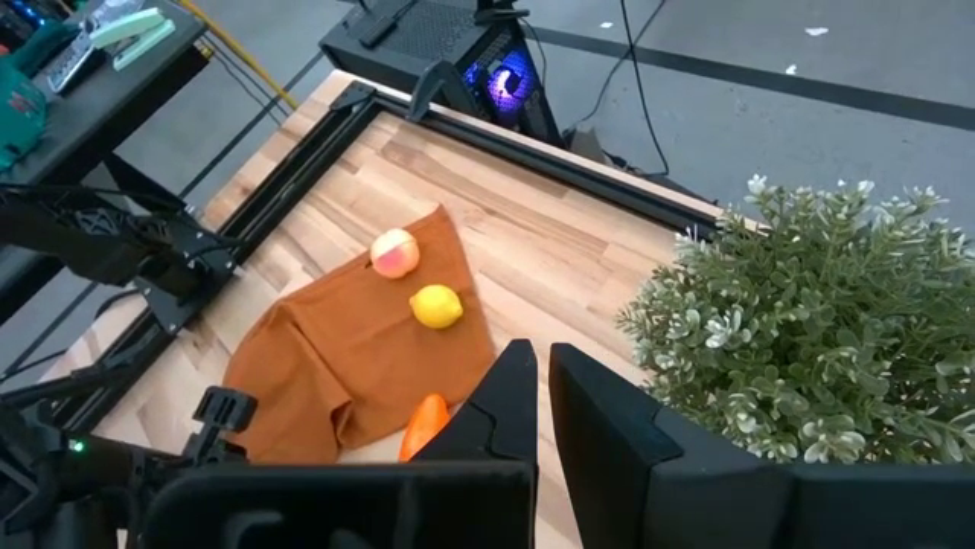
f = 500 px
To crop this photo so the bushy plant at [800, 327] stays in but the lemon at [434, 302] is cut off, which side should I trim from, left or right? Answer: Left
Which way in the image would the bushy plant at [800, 327] need to slide to cover the lemon at [434, 302], left or right? Answer: Left
